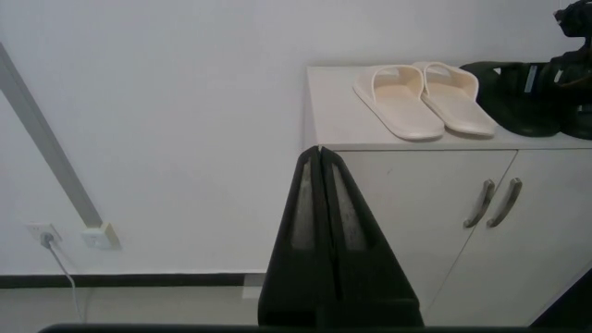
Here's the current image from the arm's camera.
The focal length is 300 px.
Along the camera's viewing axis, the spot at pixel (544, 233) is 398 mm out.
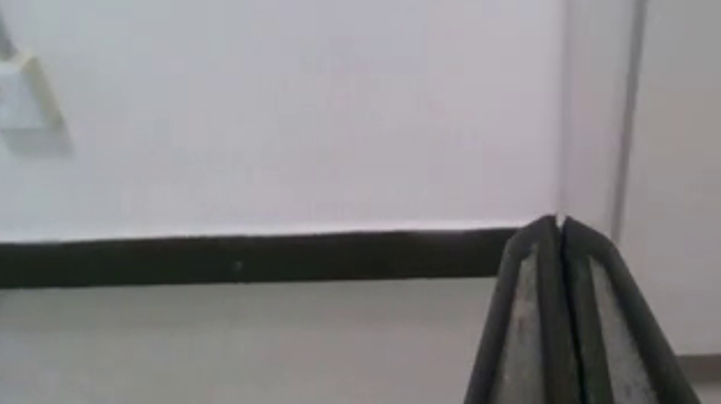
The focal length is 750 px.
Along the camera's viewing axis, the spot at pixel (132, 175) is 720 mm out.
